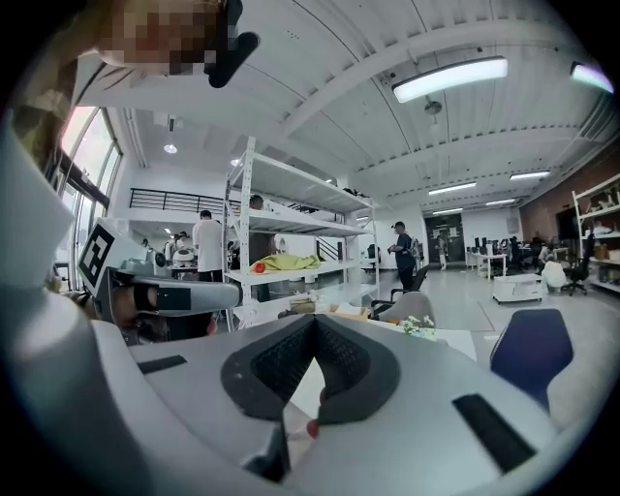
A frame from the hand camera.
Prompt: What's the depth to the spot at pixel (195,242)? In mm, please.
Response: approx. 1624 millimetres

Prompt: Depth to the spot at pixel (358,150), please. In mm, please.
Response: approx. 2381 millimetres

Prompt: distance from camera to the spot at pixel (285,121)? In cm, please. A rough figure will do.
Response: approx. 163 centimetres

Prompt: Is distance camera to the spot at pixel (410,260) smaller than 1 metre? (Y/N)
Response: N

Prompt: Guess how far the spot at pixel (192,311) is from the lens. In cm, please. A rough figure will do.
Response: approx. 9 centimetres

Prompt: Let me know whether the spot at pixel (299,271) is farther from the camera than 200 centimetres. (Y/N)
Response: N

